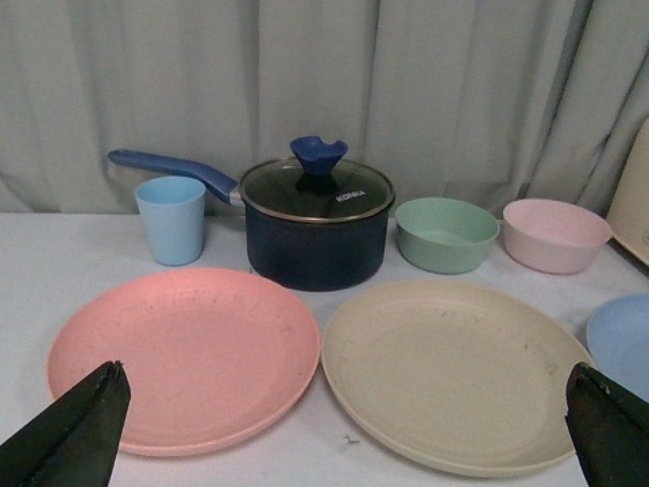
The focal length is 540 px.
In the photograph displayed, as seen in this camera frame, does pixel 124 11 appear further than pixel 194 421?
Yes

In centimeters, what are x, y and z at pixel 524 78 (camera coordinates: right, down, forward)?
(22.7, -18.8, 63.2)

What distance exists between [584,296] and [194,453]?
1.462 ft

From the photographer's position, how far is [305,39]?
0.573 meters

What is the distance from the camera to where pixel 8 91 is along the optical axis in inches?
23.13

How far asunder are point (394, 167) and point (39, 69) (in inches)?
16.66

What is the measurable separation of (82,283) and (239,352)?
21.0cm

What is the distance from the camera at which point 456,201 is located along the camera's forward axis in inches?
26.98

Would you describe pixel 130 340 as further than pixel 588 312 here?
No

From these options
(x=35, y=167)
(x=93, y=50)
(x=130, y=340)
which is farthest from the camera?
(x=35, y=167)

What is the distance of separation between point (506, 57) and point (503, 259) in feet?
0.760

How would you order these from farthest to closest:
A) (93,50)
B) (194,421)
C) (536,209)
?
(536,209) > (93,50) > (194,421)

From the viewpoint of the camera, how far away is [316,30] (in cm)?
56.9

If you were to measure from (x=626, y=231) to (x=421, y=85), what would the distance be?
1.021 feet

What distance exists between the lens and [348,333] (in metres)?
0.486

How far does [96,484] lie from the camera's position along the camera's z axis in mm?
85

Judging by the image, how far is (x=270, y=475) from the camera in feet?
1.241

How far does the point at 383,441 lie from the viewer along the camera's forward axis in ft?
1.258

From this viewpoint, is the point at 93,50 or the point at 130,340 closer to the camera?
the point at 130,340

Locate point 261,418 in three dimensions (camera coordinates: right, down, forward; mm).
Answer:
(-48, 131, 398)

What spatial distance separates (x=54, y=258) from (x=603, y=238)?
62.5 cm

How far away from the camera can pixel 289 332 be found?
49.1 cm

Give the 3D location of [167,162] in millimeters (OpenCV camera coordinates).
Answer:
(-183, -95, 621)
